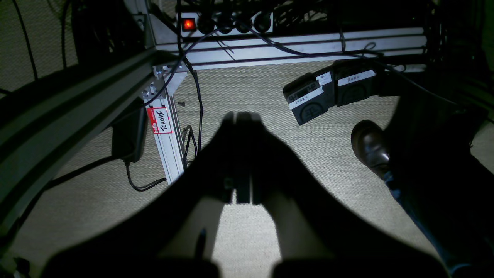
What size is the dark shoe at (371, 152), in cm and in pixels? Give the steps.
True size ≈ 18.5 cm
Edges: (362, 120), (378, 176)
Apparent size = √((378 - 362)² + (176 - 120)²) = 58 px
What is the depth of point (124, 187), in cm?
67.1
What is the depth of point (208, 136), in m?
0.593
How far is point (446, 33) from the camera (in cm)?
48.4
